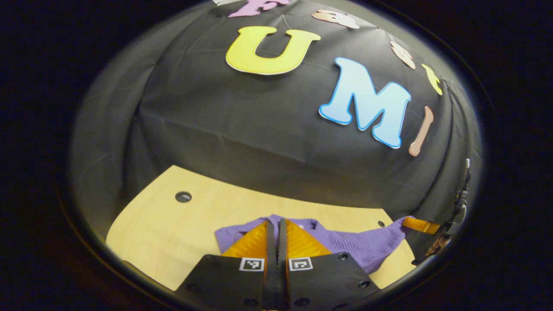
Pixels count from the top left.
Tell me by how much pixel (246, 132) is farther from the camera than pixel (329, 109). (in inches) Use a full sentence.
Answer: From the camera, pixel (246, 132) is more distant than pixel (329, 109) by 2.5 inches.
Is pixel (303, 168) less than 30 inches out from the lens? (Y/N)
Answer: Y
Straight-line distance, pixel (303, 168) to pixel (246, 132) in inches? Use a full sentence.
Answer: The estimated distance from pixel (246, 132) to pixel (303, 168) is 9.9 inches.
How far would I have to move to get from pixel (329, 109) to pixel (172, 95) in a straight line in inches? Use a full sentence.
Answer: In the real scene, pixel (329, 109) and pixel (172, 95) are separated by 26.0 inches, point to point.
